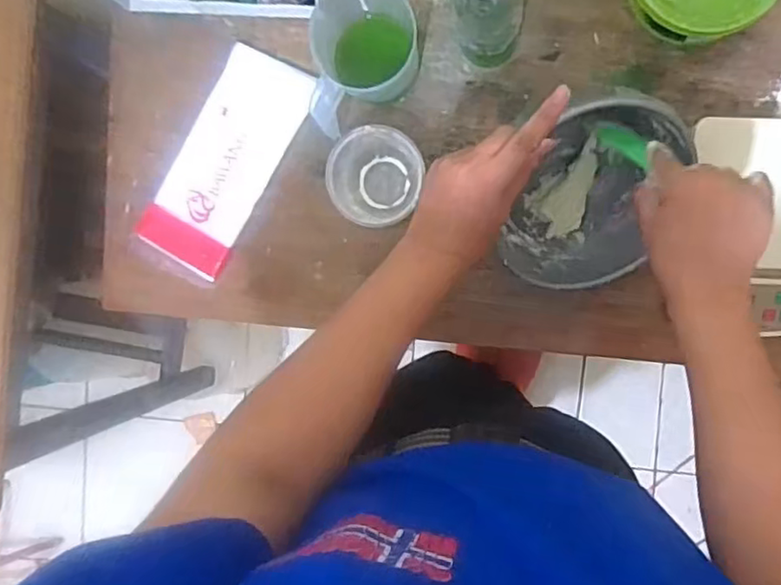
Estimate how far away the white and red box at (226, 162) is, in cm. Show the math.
Endpoints: (281, 61), (172, 261)
Actual span ≈ 25.5 cm
Span in the image = √((281 − 172)² + (261 − 61)²) = 228 px
Focal length ≈ 630 px
Depth = focal length × actual span / span in the image = 630 × 25.5 / 228 = 70.5 cm
